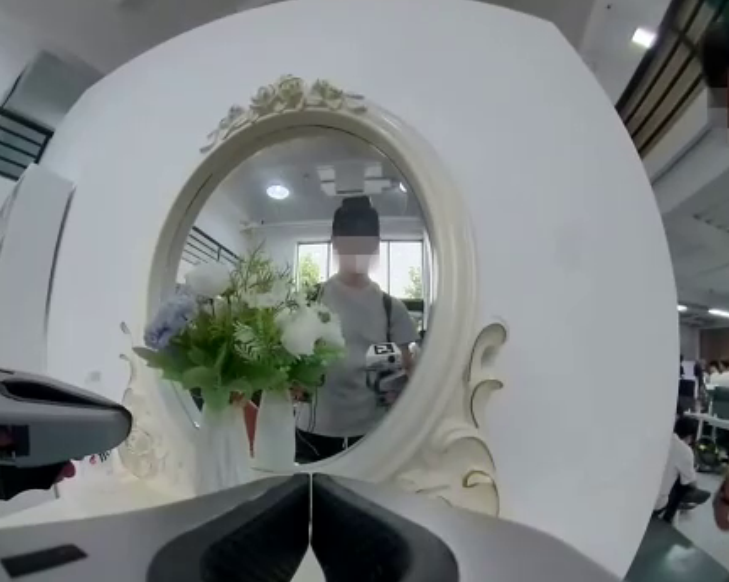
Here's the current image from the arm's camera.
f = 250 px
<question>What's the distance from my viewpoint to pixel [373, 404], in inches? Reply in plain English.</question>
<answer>Pixel [373, 404] appears at a camera distance of 12.0 inches.</answer>
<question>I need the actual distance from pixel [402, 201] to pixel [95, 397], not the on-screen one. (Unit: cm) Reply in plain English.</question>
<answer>As the crow flies, pixel [402, 201] to pixel [95, 397] is 40.6 centimeters.</answer>
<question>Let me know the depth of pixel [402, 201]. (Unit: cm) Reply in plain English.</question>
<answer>Pixel [402, 201] is at a depth of 37.5 centimeters.</answer>
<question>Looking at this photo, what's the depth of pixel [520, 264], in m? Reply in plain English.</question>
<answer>Looking through the camera, pixel [520, 264] is about 0.351 meters away.</answer>
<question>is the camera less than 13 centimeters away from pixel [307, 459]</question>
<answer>No.</answer>
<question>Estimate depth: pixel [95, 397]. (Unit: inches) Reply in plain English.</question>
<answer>The camera sees pixel [95, 397] at a depth of 4.0 inches.</answer>
